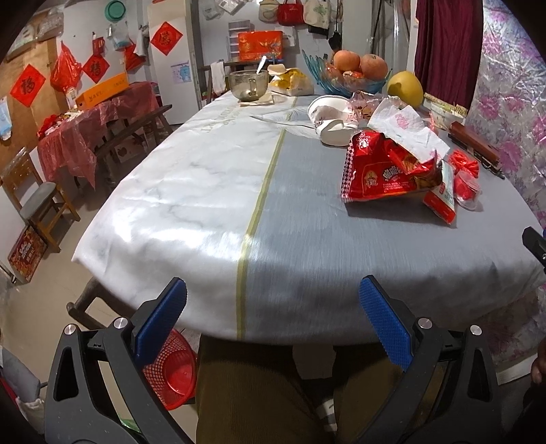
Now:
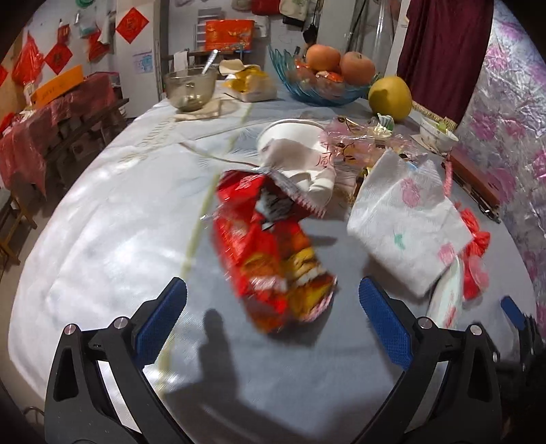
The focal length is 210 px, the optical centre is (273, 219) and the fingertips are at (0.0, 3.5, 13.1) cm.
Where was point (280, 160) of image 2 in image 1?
[324, 117]
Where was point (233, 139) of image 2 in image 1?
[289, 114]
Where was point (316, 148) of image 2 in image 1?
[345, 111]
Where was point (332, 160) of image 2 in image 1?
[355, 117]
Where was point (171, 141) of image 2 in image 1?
[243, 116]
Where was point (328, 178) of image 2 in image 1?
[354, 124]
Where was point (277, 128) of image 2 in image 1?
[320, 100]
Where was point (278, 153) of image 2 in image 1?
[322, 113]
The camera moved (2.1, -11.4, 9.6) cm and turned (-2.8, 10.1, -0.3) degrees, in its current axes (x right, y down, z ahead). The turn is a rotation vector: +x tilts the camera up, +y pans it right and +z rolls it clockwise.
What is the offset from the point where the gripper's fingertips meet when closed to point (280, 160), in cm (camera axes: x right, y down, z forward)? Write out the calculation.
Match in image 1: (324, 117)
Lens distortion: too large to triangulate
Depth ≈ 19.0 cm
Right of the camera = (x - centre x) × depth / focal length = (280 - 273) × 19.0 / 210 = 0.6 cm
Down from the camera = (y - centre y) × depth / focal length = (160 - 219) × 19.0 / 210 = -5.3 cm
Offset = (right, down, depth) - fingertips = (0.6, -5.3, 19.0) - (0.0, 3.5, 13.1) = (0.6, -8.8, 5.9) cm
Between the fingers? no
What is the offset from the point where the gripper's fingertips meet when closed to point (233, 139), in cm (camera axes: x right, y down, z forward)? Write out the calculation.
Match in image 1: (289, 114)
Lens distortion: too large to triangulate
Depth ≈ 27.2 cm
Right of the camera ≈ -5.4 cm
Down from the camera ≈ -10.9 cm
Offset = (right, down, depth) - fingertips = (-5.4, -10.9, 27.2) - (0.0, 3.5, 13.1) = (-5.4, -14.4, 14.1) cm
Between the fingers? no
